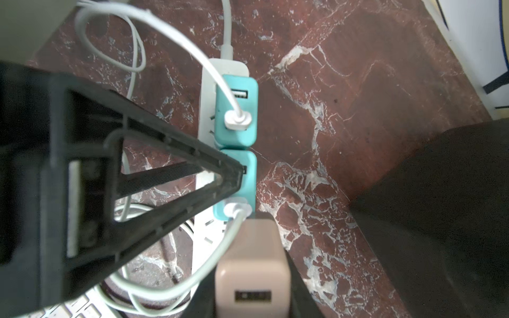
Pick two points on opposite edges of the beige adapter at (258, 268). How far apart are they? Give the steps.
True size ≈ 2.6 cm
Edges: (216, 268), (289, 268)
Apparent size = 289 − 216 = 73 px
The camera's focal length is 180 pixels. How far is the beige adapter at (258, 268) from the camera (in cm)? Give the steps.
Distance from the camera = focal length × true size ÷ apparent size = 180 × 2.6 ÷ 73 = 6.4 cm
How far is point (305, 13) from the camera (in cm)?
18.9
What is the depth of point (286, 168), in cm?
18.3
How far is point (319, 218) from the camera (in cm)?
18.4
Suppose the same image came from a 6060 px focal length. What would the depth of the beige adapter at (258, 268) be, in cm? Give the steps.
Distance from the camera = focal length × true size ÷ apparent size = 6060 × 2.6 ÷ 73 = 215.8 cm
